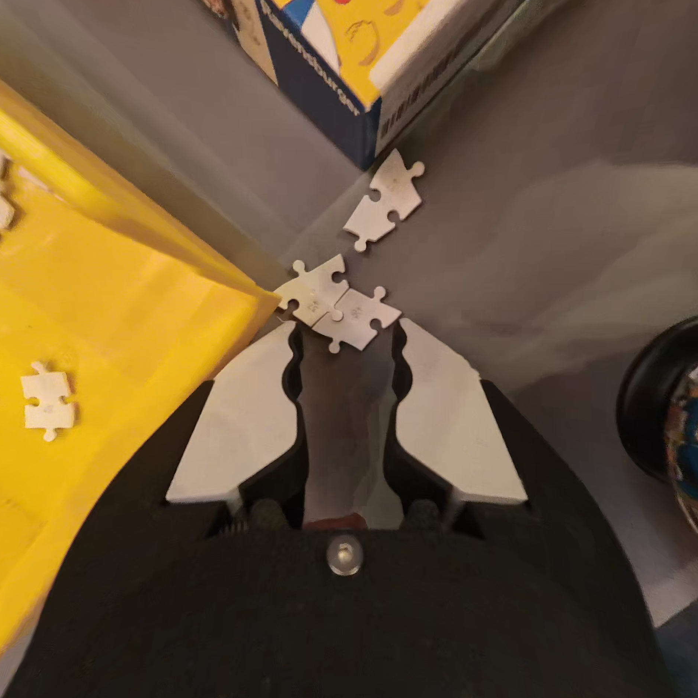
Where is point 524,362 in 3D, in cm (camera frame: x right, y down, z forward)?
(8.7, 0.7, 14.9)

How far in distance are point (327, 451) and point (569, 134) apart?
0.187 meters

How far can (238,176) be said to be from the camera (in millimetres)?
139

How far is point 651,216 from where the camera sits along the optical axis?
0.444 ft

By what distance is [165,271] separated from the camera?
0.145 meters

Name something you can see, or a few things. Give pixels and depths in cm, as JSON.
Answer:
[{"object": "yellow bin", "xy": [146, 299], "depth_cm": 14.8}]

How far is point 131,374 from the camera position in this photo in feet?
0.505

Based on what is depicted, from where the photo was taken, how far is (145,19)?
0.130 meters

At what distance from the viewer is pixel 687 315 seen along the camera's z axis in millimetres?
142

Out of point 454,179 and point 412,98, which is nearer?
point 412,98

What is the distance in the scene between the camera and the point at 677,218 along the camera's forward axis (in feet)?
0.443

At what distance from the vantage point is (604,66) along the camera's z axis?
0.126 meters

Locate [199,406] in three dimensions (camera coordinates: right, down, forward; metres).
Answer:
(-0.041, 0.016, 0.082)

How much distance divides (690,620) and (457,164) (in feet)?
1.012

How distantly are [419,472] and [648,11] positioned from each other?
0.205 meters

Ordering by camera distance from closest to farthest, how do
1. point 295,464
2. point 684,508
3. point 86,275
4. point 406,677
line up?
point 406,677 → point 295,464 → point 684,508 → point 86,275

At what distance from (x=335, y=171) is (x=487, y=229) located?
0.075 m

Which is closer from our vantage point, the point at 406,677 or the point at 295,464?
the point at 406,677
